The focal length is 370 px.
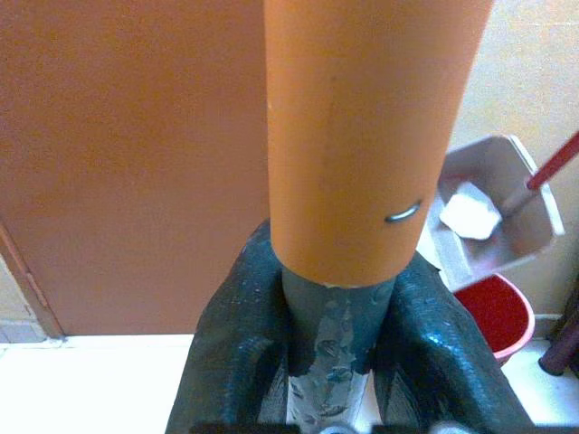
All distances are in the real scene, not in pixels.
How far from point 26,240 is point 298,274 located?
3.166 feet

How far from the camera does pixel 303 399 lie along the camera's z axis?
3.16 inches

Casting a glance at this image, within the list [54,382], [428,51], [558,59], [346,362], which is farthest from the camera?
[54,382]

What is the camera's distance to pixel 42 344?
98.7cm

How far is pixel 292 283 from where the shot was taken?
0.063 m

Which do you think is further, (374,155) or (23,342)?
(23,342)

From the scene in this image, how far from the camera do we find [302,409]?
83 millimetres

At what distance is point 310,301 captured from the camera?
63 millimetres

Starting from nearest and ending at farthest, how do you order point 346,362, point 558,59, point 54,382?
point 346,362 → point 558,59 → point 54,382

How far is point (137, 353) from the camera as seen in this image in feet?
3.201

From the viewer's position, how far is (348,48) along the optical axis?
0.051 metres

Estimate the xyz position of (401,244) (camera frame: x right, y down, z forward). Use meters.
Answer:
(0.017, 0.004, 0.059)

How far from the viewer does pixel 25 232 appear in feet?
2.654

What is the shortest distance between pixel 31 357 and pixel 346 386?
3.842ft

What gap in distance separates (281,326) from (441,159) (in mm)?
39

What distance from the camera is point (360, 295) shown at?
60 mm

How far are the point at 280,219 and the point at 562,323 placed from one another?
1207 millimetres

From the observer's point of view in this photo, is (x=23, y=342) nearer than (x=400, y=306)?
No

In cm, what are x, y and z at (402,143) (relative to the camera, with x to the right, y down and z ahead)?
(1.7, -1.1, 5.7)

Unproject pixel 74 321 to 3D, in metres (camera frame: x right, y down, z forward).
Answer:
(-0.572, 0.275, 0.960)

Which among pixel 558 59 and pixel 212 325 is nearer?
pixel 212 325

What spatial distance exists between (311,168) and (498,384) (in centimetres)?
4.4

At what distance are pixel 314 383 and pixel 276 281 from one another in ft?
0.082
